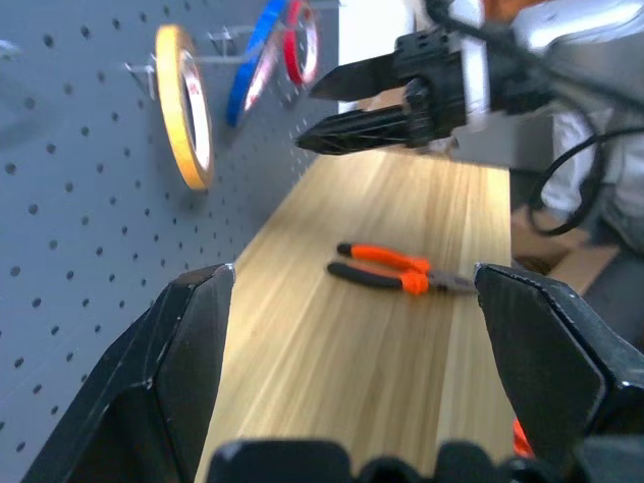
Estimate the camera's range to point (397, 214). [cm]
48.3 cm.
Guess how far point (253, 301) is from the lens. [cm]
37.9 cm.
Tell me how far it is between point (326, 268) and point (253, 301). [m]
0.082 m.
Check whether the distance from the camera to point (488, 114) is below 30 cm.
Yes.
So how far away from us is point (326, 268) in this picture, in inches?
16.3 in.
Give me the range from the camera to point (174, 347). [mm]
67 mm.
